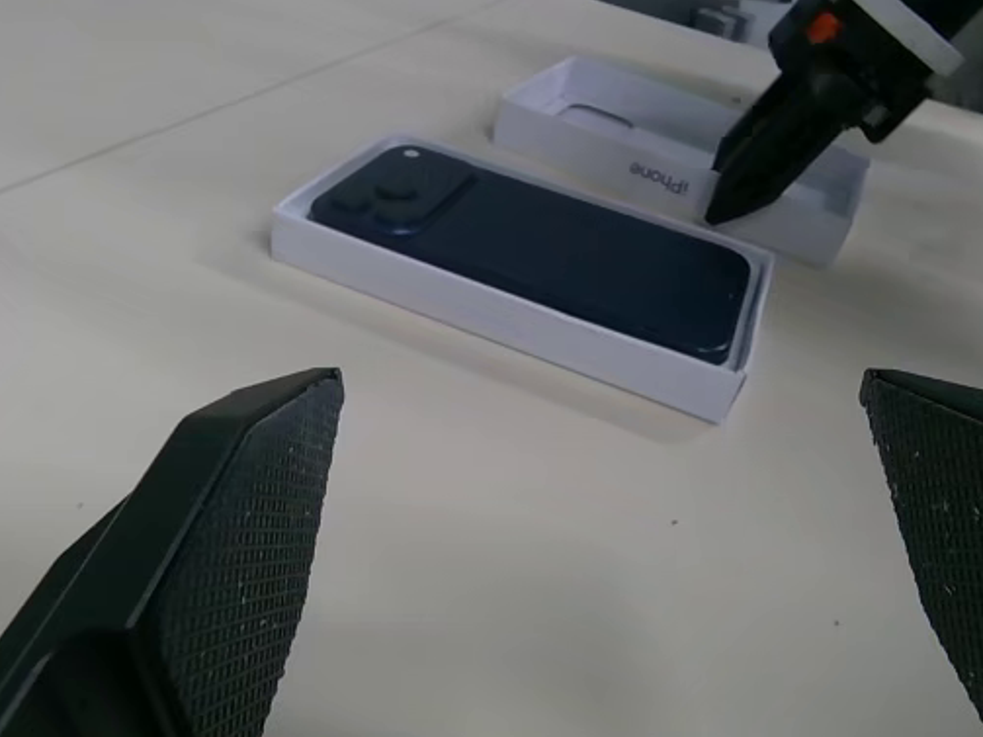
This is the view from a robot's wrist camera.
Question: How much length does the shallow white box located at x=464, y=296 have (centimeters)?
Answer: ~17.0 cm.

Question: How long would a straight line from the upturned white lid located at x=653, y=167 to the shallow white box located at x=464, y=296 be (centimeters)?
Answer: ~15.5 cm.

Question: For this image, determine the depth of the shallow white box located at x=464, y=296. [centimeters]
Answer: ~25.8 cm.

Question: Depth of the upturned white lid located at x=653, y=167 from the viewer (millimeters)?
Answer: ~371 mm.

